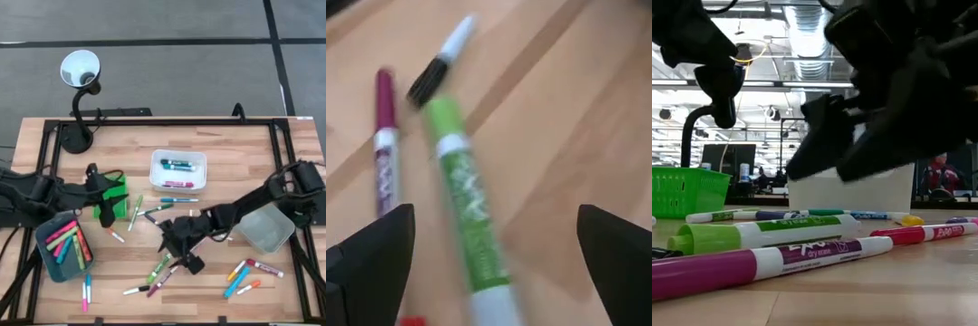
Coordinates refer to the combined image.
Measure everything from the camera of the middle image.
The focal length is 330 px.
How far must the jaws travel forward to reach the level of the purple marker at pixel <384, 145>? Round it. 6 centimeters or so.
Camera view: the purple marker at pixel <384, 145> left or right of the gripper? Left, that's it.
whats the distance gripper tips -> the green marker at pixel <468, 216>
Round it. Estimated at 3 centimeters.
